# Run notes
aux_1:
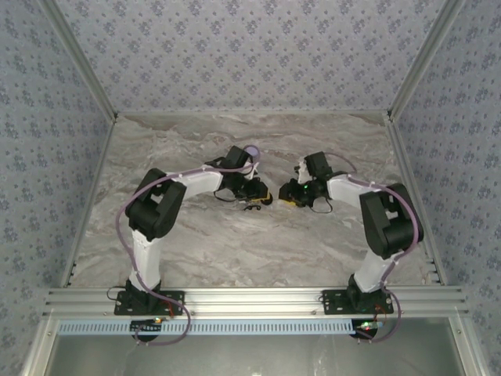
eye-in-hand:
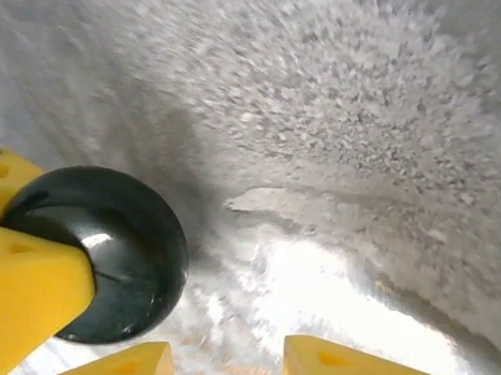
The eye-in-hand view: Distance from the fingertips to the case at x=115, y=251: 0.04 m.
